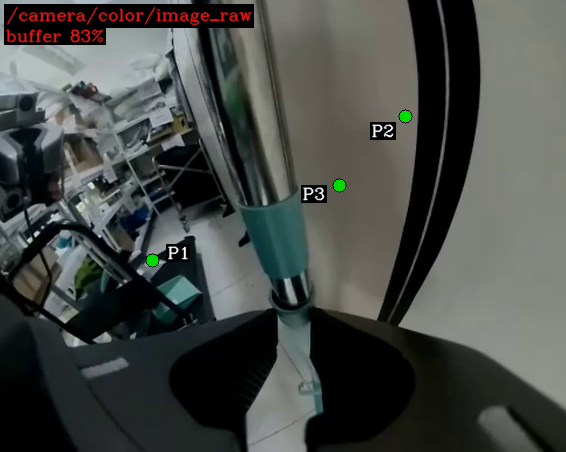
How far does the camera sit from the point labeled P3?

18.6cm

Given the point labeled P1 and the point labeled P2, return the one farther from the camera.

the point labeled P1

